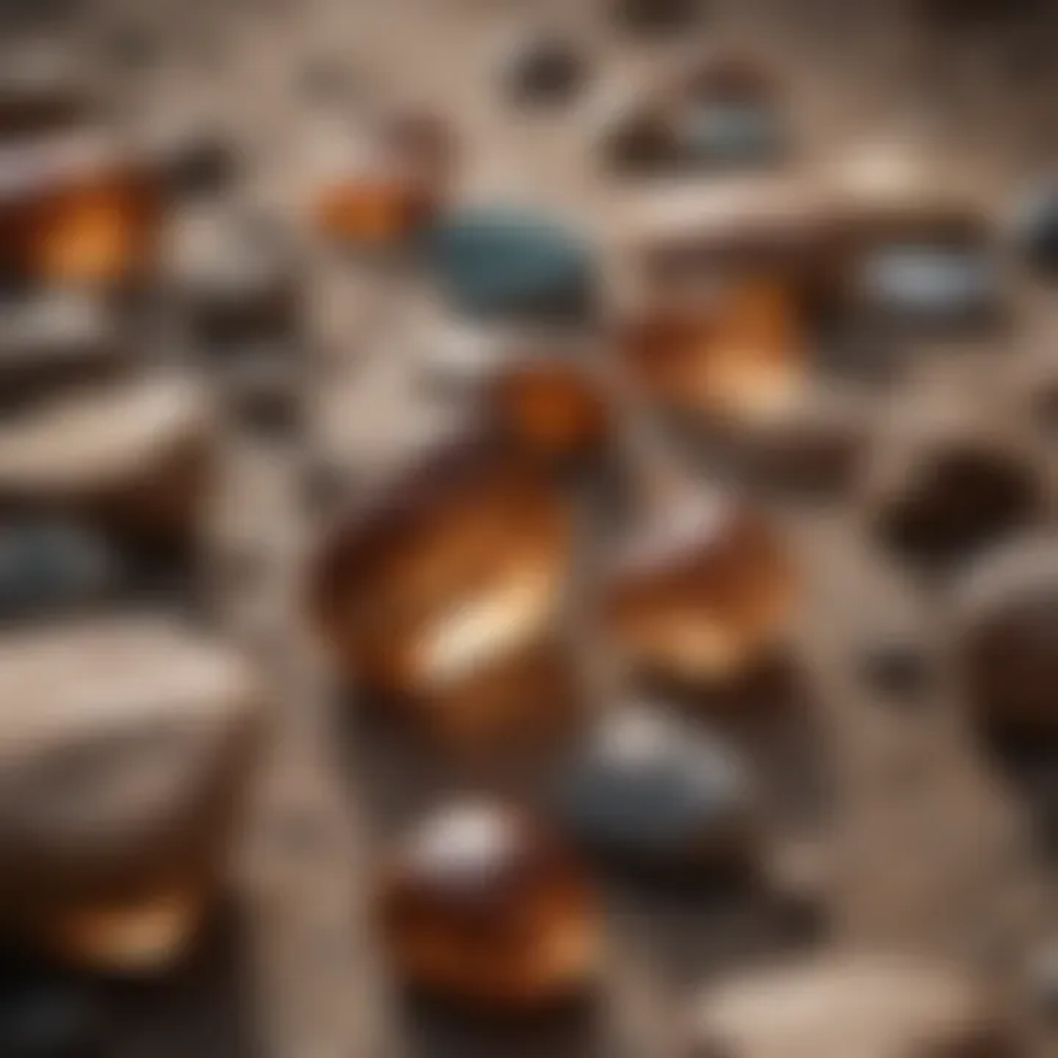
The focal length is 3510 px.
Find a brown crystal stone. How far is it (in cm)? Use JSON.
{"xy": [451, 589], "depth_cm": 38.8}
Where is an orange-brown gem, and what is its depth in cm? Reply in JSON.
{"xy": [488, 911], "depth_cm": 34.7}
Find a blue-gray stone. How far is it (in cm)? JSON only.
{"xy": [659, 792], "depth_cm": 36.6}
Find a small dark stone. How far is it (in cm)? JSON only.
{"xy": [512, 263], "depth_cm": 45.7}
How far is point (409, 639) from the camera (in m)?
0.39
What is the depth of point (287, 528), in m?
0.42
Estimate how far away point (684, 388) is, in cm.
44.4
